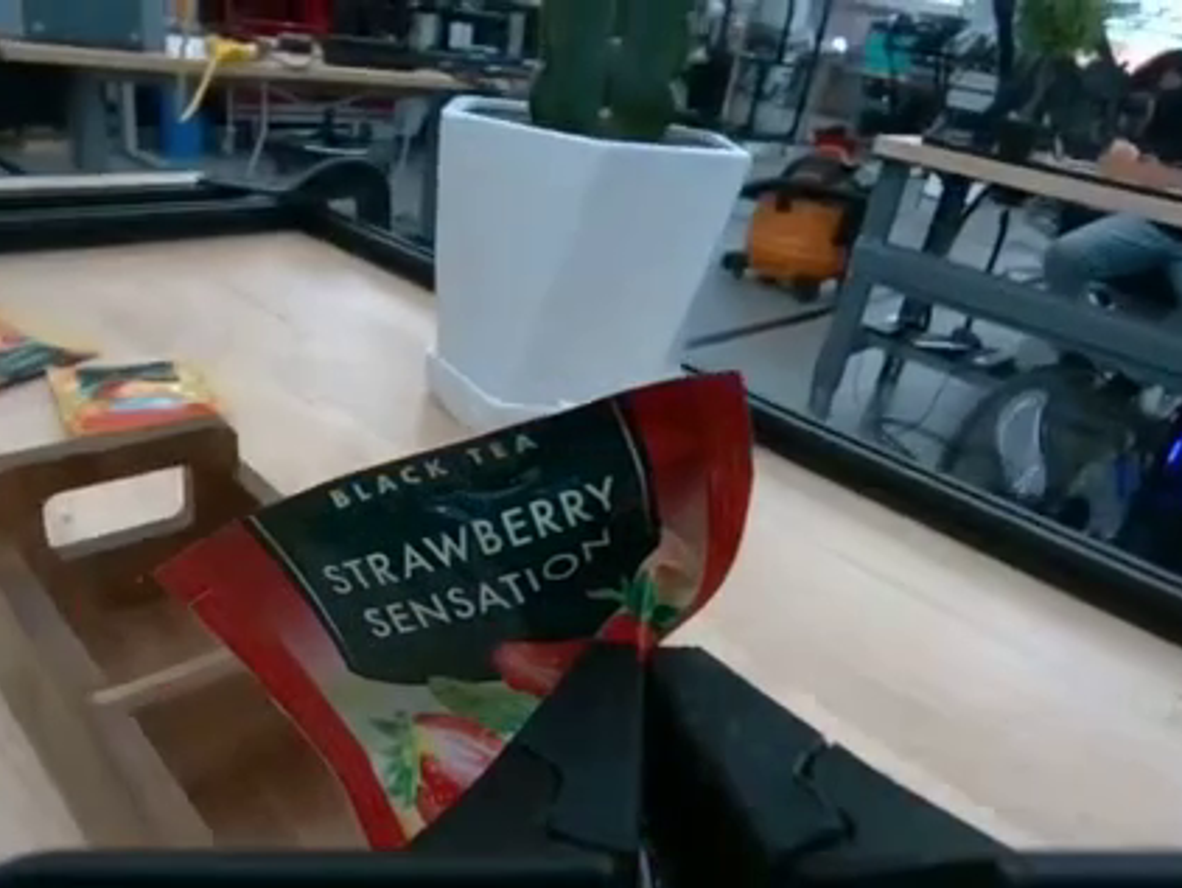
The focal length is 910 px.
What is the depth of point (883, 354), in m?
2.90
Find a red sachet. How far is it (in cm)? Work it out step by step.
Position in the image: (413, 592)
Opposite edges: (281, 707), (693, 378)
Span in the image = √((693 - 281)² + (707 - 378)²) = 527 px
Physical span ≈ 7.0 cm
Distance = focal length × physical span / span in the image = 910 × 7.0 / 527 = 12.1 cm
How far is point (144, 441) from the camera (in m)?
0.25
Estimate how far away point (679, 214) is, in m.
0.37
